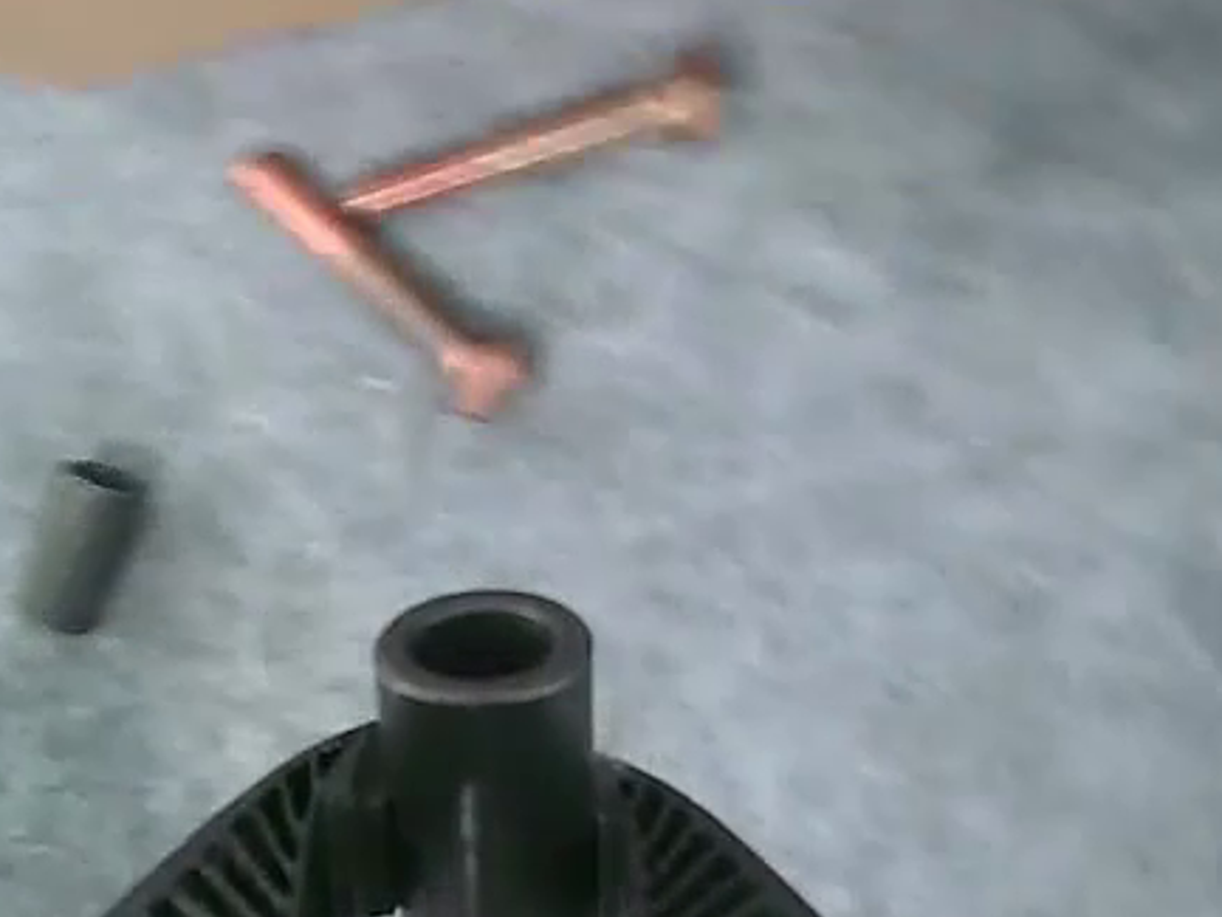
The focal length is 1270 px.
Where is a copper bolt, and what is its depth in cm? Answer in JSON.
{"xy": [486, 371], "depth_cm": 25.1}
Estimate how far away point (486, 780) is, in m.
0.111
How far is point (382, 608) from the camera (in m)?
0.274
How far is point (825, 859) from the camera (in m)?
0.267
